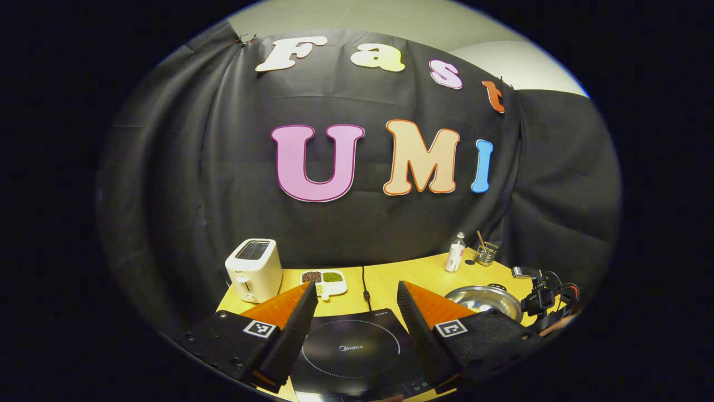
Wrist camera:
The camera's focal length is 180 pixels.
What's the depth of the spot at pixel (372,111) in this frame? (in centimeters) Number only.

55.0

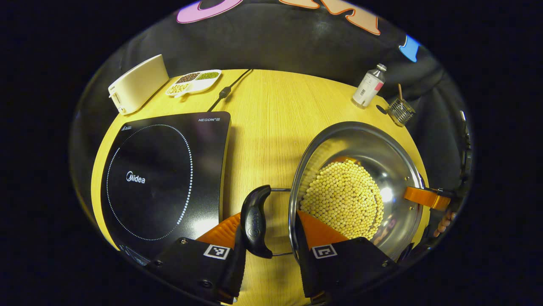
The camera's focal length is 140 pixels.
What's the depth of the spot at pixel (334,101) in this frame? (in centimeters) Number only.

32.4

